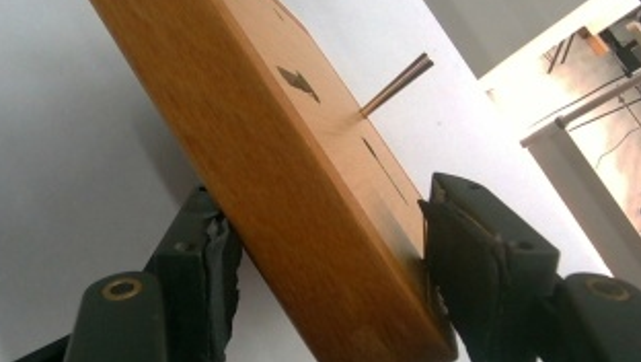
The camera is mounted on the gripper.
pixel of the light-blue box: Light-blue box not found
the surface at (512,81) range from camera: 283.3 cm
